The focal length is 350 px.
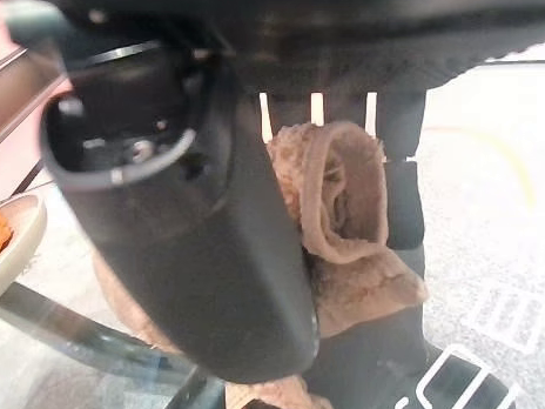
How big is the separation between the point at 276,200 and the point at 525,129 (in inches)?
7.50

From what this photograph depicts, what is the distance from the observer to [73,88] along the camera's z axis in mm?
56

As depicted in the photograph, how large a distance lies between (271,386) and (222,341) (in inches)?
1.86

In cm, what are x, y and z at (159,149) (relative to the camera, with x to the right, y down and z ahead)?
(-1.7, -0.8, 5.4)

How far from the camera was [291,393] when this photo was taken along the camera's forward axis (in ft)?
0.382

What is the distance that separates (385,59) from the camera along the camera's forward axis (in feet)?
0.192

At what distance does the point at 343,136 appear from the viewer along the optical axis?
8.5 centimetres

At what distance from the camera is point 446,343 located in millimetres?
147

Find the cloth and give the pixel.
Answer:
(342, 221)

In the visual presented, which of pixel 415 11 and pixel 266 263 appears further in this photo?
pixel 266 263

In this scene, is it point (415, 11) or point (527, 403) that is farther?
point (527, 403)

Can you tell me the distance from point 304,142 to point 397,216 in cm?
5.1

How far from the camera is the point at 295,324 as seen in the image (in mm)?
81

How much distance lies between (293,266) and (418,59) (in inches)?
1.89

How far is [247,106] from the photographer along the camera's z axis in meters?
0.063

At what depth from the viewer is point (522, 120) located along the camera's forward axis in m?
0.188

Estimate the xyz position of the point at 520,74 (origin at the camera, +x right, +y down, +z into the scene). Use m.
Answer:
(0.139, -0.073, 0.181)

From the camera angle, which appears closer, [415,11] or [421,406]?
[415,11]
